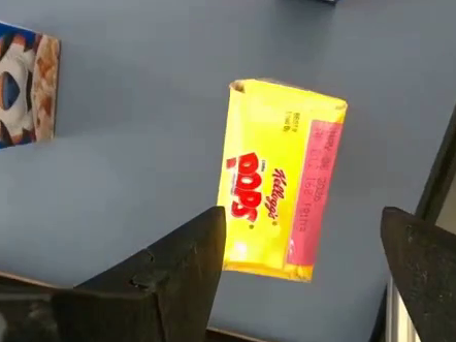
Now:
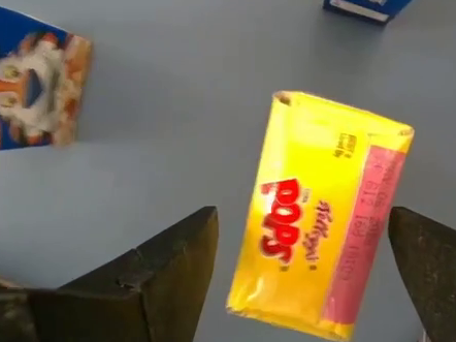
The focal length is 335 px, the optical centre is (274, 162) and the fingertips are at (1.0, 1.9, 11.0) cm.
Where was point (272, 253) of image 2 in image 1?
[240, 214]
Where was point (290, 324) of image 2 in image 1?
[261, 272]
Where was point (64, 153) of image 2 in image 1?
[46, 149]
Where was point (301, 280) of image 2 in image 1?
[266, 234]
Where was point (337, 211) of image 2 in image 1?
[290, 175]
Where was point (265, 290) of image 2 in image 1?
[238, 246]
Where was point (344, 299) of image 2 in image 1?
[302, 245]
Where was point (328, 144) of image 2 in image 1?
[277, 121]
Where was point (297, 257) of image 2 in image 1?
[261, 216]
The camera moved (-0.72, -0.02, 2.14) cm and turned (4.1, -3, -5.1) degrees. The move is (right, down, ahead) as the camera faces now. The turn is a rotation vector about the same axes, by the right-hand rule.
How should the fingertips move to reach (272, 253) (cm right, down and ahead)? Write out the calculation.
In image 1: (240, 214)
Lens distortion: small
With the camera's turn undone = (240, 214) rotated by (-4.1, 3, 5.1) degrees = (252, 236)
Disparity in x = 252 − 272 = -20 px
Pixels from centre = 252 − 274 = -22 px
Depth = (focal length × move right − pixels from centre × move ahead) ÷ disparity = (335 × (-0.72) − (-22) × 2.14) ÷ (-20) = (-241.2 − (-47.08)) ÷ (-20) = -194.12 ÷ (-20) = 9.7 cm
Right of the camera = (x − centre x) × depth ÷ focal length = (272 − 274) × 9.7 ÷ 335 = -0.1 cm
Down from the camera = (y − centre y) × depth ÷ focal length = (253 − 162) × 9.7 ÷ 335 = 2.6 cm
Offset = (right, down, depth) − fingertips = (-0.1, 2.6, 9.7) − (1.0, 1.9, 11.0) = (-1.1, 0.7, -1.3) cm
Would the fingertips close on that exact spot? yes
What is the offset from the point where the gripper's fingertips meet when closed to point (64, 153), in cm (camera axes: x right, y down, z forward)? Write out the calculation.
In image 1: (46, 149)
Lens distortion: small
With the camera's turn undone = (46, 149) rotated by (-4.1, 3, 5.1) degrees = (72, 154)
Disparity in x = 72 − 64 = 8 px, too small to triangulate
Estimated depth ≈ 23.1 cm
Right of the camera = (x − centre x) × depth ÷ focal length = (64 − 274) × 23.1 ÷ 335 = -14.5 cm
Down from the camera = (y − centre y) × depth ÷ focal length = (153 − 162) × 23.1 ÷ 335 = -0.6 cm
Offset = (right, down, depth) − fingertips = (-14.5, -0.6, 23.1) − (1.0, 1.9, 11.0) = (-15.5, -2.5, 12.1) cm
Would the fingertips close on that exact spot? no
